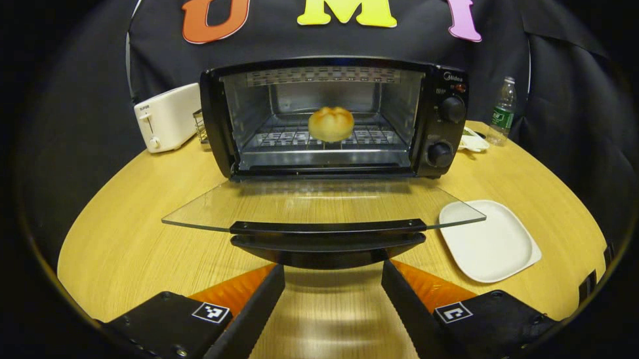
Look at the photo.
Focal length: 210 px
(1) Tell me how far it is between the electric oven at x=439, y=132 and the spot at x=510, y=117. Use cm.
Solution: 32.9 centimeters
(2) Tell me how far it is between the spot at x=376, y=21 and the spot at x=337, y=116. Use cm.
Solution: 51.0 centimeters
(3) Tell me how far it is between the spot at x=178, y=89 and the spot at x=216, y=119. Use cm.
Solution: 30.9 centimeters
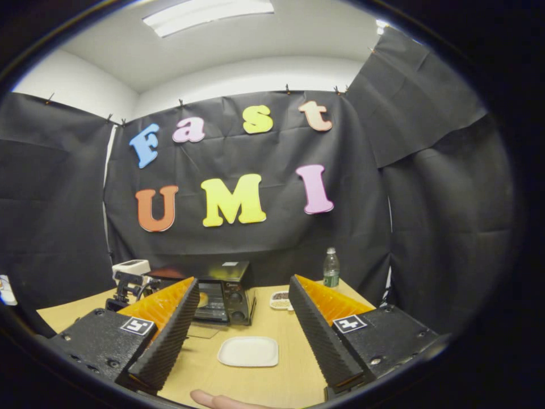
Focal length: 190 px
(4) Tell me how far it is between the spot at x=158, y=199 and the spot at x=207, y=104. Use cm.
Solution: 84.0 centimeters
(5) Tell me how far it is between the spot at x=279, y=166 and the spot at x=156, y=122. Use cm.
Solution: 100.5 centimeters
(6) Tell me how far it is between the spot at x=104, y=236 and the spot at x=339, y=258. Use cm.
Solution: 154.0 centimeters
